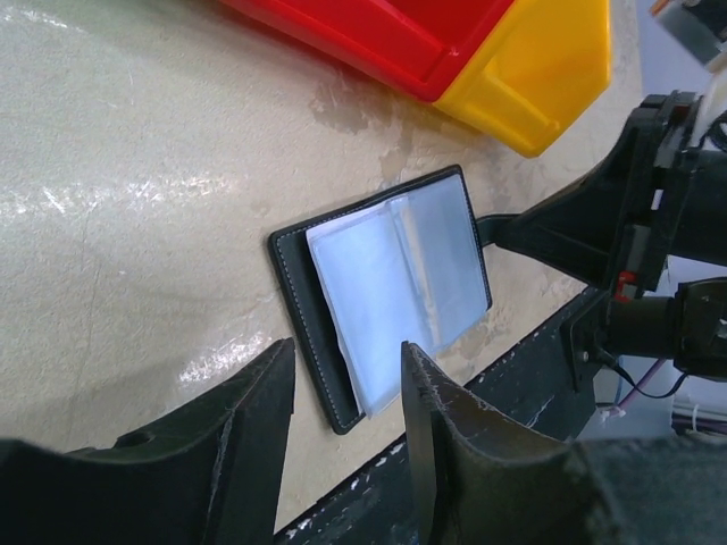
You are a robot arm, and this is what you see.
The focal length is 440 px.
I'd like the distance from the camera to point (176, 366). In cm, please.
It's roughly 16.7 centimeters from the lens.

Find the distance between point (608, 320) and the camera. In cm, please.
About 44.7 centimeters from the camera.

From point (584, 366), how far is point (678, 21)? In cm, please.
I get 31.9 centimeters.

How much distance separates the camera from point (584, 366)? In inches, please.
I'd estimate 16.8 inches.

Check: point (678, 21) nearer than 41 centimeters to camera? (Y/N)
Y.

